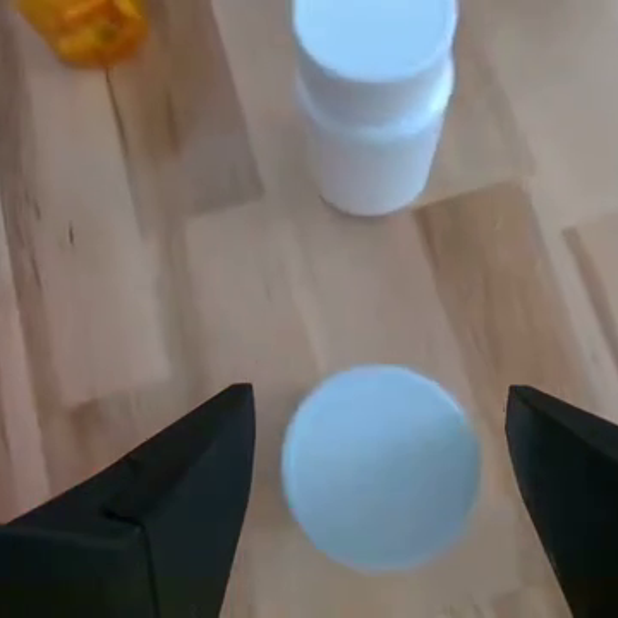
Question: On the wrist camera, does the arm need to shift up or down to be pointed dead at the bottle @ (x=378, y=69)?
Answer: up

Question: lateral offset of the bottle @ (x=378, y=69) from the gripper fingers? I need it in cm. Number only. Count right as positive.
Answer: -0.2

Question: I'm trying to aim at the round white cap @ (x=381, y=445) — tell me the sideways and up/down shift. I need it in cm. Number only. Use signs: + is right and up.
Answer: -0.3, -0.1

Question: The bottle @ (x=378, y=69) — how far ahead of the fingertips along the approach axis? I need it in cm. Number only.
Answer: 3.0

